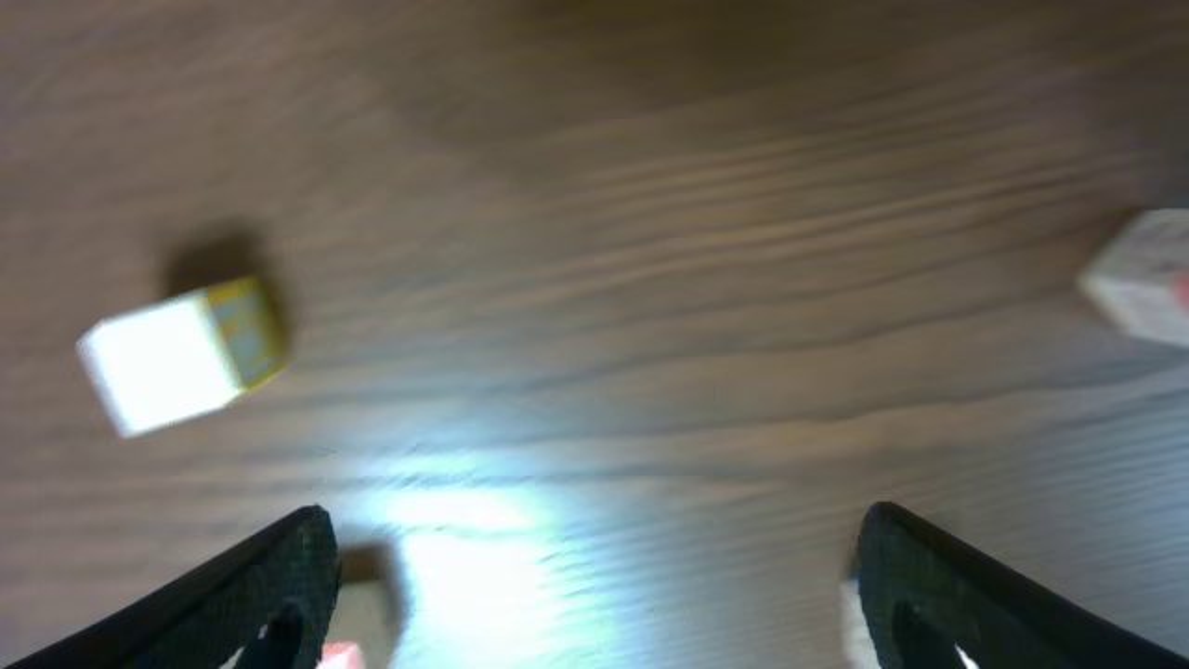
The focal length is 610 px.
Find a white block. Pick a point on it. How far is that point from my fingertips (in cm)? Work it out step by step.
Where the fingertips would meet: at (587, 553), depth ≈ 9.5 cm
White block: at (1137, 275), depth ≈ 17.6 cm
Ahead = object depth − fingertip depth = 17.6 − 9.5 = 8.1 cm
Right of the fingertips ≈ 16.2 cm
Down from the fingertips ≈ -5.1 cm
Total distance = √(ahead² + right² + down²) = √(8.1² + 16.2² + (-5.1)²) = 18.8 cm
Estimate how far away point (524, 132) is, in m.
0.177
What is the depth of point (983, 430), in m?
0.204
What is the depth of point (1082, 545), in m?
0.215
